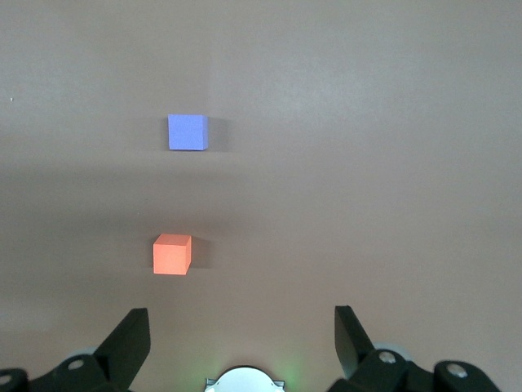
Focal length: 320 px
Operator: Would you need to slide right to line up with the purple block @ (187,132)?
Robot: Nope.
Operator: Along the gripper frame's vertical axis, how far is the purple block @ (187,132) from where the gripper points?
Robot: Up by 12.7 centimeters.
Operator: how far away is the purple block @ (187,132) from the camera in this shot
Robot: 55.2 centimeters.
